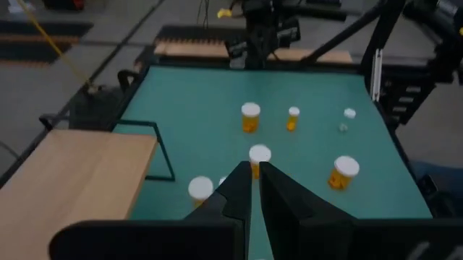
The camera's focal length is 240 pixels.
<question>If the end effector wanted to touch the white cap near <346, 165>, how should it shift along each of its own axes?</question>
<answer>right 0.209 metres, down 0.161 metres, forward 0.312 metres</answer>
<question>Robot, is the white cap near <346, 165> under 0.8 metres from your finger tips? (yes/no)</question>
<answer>yes</answer>
